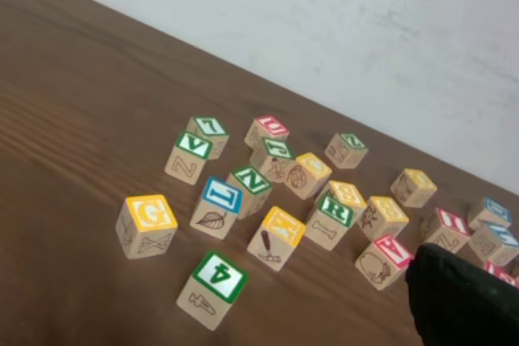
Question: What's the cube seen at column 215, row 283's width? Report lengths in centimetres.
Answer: 3 centimetres

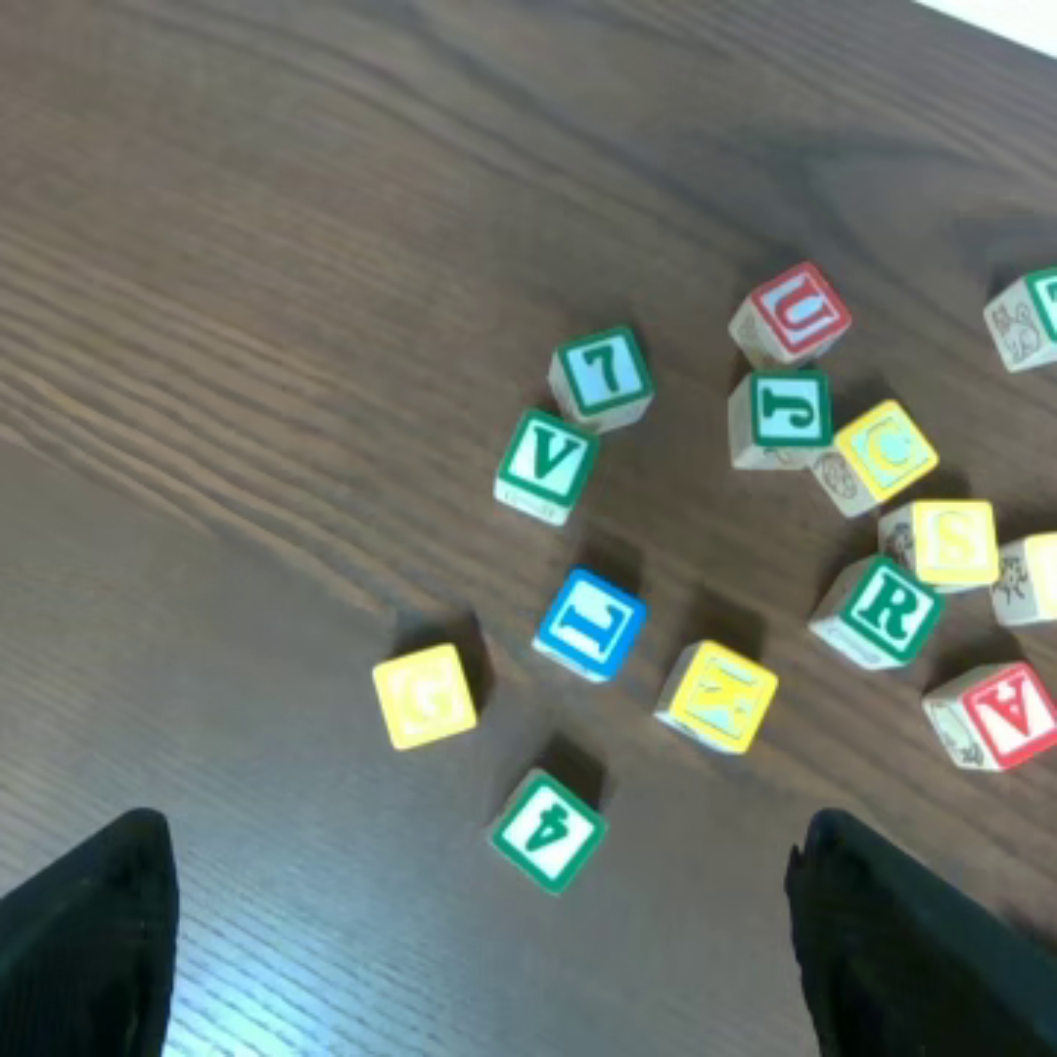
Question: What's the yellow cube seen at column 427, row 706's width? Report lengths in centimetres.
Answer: 3 centimetres

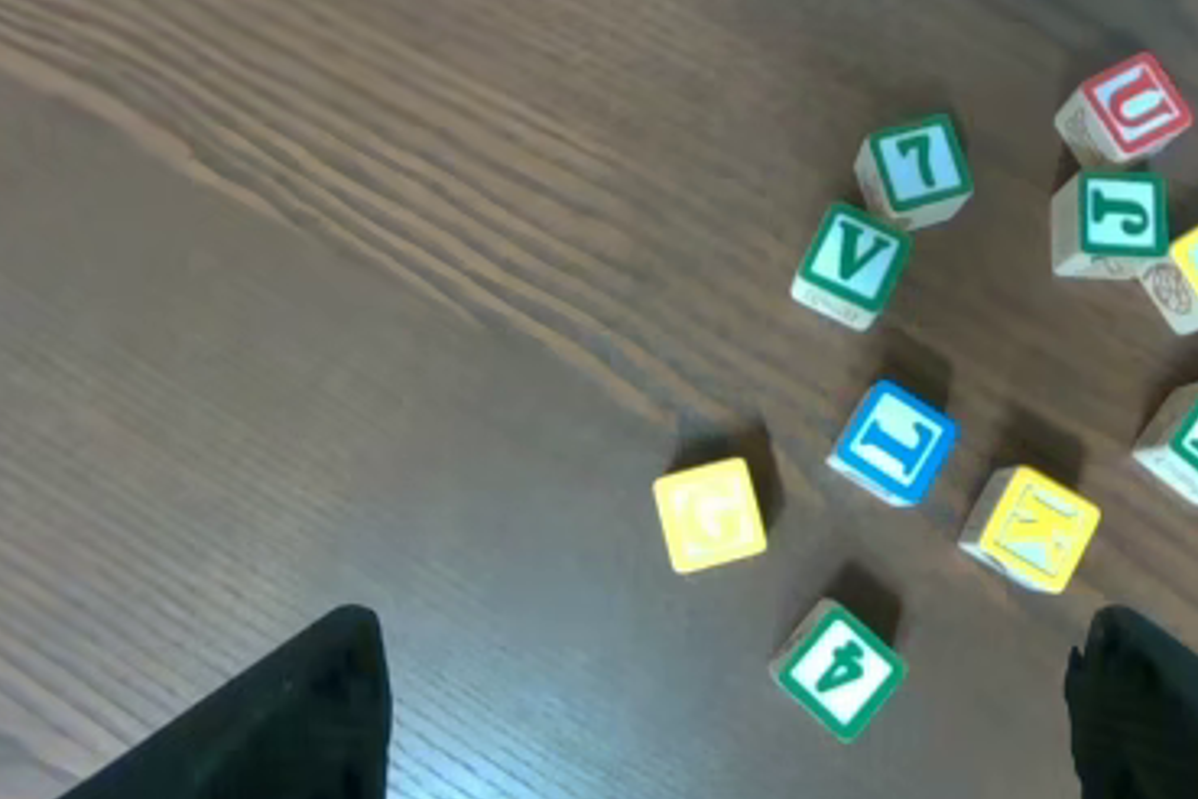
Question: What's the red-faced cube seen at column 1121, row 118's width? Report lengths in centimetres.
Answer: 4 centimetres

